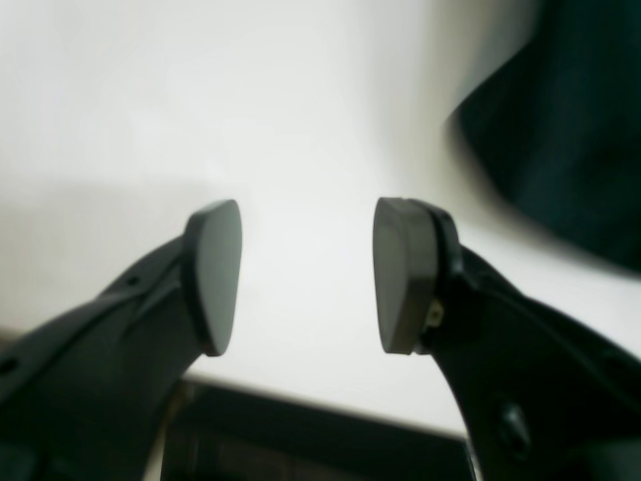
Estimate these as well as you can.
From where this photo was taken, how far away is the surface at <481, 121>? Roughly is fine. Approximately 18 centimetres.
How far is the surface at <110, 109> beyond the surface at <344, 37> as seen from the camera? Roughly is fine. Around 5 centimetres, I think.
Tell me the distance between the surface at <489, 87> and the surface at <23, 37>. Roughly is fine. Estimated: 32 centimetres.
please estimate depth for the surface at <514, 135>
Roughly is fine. 17 centimetres or so.
